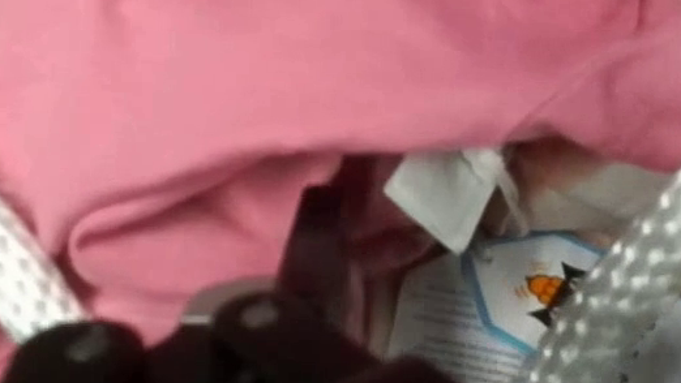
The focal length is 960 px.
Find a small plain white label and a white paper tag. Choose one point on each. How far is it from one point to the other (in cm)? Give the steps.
Small plain white label: pixel (441, 203), depth ~ 16.1 cm
White paper tag: pixel (527, 278), depth ~ 19.0 cm
Difference across the image ~ 2.5 cm
Depth difference = 19.0 - 16.1 = 2.9 cm
Total distance = sqrt(difference across the image**2 + depth difference**2) = sqrt(2.5**2 + 2.9**2) = 3.8 cm
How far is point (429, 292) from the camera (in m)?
0.190
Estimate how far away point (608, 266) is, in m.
0.150
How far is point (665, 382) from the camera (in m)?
0.179
